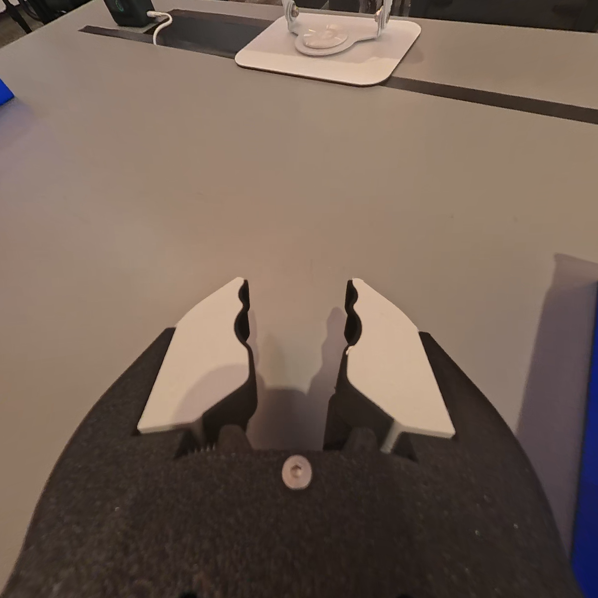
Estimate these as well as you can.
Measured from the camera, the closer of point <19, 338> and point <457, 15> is point <19, 338>.
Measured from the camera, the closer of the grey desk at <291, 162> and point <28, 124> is the grey desk at <291, 162>.
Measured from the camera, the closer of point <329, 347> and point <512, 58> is point <329, 347>.
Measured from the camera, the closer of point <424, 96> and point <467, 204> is point <467, 204>.
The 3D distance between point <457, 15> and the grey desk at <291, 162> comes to 102.9 cm.
